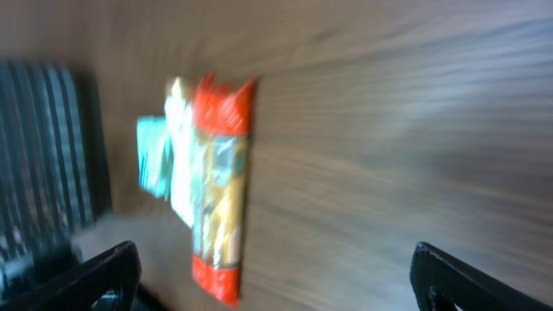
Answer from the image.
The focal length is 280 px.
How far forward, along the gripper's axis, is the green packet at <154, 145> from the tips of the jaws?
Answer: Roughly 31.4cm.
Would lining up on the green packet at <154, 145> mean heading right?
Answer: no
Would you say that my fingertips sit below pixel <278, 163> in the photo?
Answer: Yes.
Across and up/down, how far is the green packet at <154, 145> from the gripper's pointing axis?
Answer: 18.2cm to the left, then 9.1cm down.
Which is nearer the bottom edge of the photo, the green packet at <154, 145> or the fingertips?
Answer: The fingertips.
